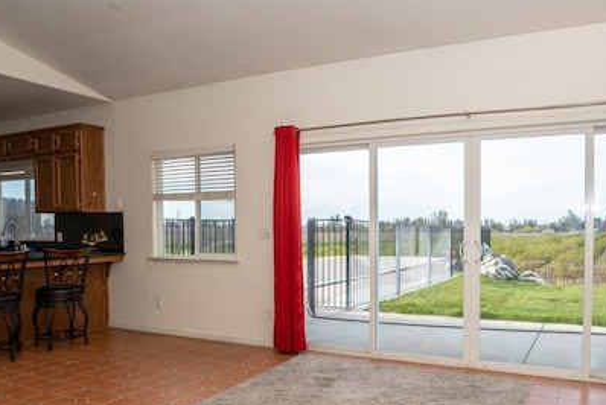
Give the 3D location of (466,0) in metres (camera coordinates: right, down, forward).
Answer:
(1.26, -1.52, 3.59)

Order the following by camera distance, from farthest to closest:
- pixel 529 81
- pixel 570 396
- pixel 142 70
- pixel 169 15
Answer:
pixel 142 70 > pixel 169 15 > pixel 529 81 > pixel 570 396

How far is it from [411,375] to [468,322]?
714mm

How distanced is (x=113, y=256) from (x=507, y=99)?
4.90m

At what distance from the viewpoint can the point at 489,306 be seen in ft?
13.2

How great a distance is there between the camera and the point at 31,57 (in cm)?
570

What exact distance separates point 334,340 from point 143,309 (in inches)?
101

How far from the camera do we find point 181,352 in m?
4.95

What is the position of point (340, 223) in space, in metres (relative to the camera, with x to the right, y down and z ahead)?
(0.44, 0.24, 5.28)

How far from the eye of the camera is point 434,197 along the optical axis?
430cm

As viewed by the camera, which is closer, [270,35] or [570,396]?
[570,396]

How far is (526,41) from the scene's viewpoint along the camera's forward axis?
383cm

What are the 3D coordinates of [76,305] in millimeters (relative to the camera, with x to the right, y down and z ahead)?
(-2680, 1272, 6043)

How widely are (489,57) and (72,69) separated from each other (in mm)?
4495

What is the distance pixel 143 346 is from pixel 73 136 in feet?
9.20

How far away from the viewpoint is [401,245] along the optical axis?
177 inches

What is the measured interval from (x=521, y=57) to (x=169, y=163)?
4128 millimetres

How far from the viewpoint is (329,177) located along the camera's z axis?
498 cm

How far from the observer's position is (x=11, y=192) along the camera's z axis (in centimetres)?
787

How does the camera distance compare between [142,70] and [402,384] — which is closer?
[402,384]

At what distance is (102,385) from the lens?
3.93 meters

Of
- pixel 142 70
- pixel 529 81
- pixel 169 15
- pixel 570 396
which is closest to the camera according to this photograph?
pixel 570 396

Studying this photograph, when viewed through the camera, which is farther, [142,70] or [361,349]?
[142,70]
